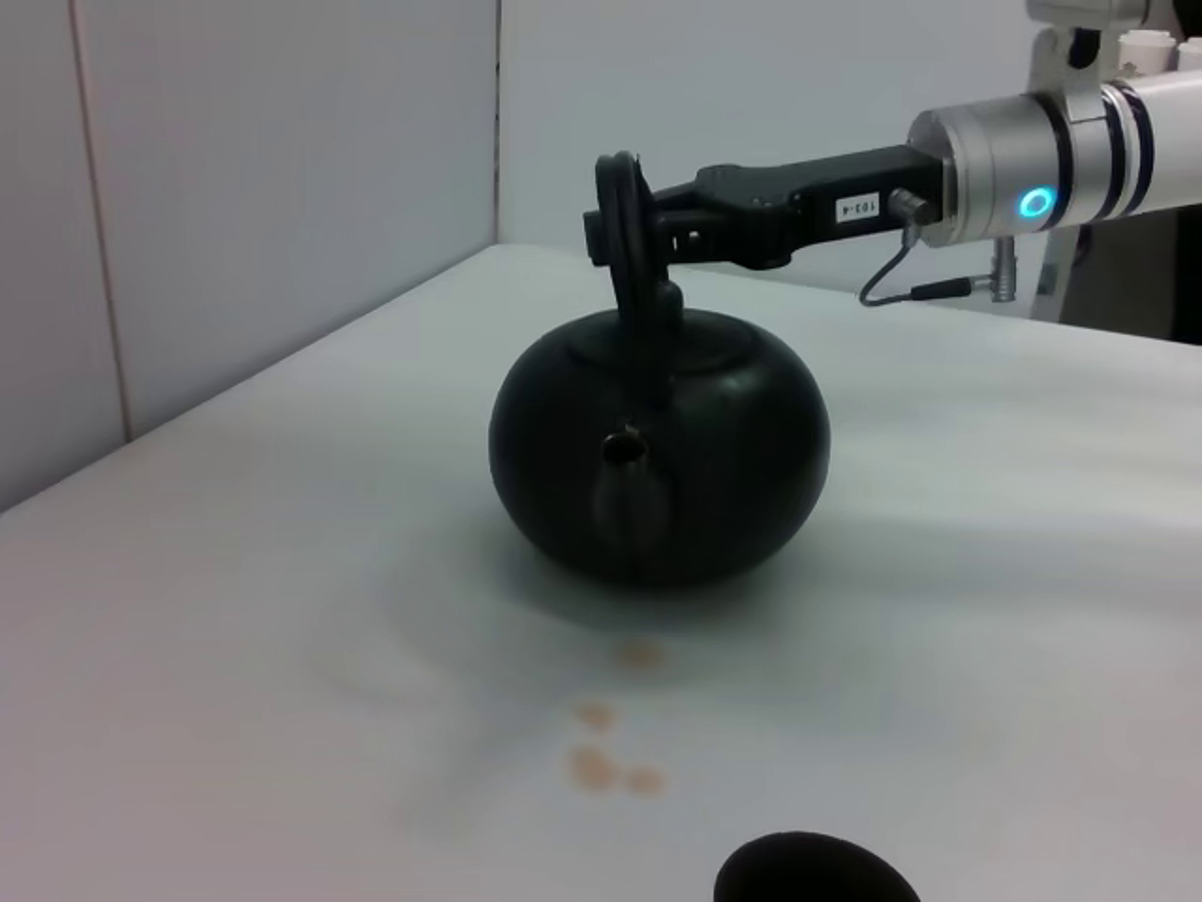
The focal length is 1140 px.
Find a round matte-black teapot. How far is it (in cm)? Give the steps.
Location: (662, 431)
Opposite edges: (505, 506), (733, 318)
Size in pixels = √((733 - 505)² + (506 - 318)²) = 296 px
True size ≈ 11.3 cm
Distance = focal length · true size / size in pixels = 1140 · 11.3 / 296 = 43.5 cm
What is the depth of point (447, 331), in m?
0.711
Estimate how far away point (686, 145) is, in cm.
81.8
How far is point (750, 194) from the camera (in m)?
0.417
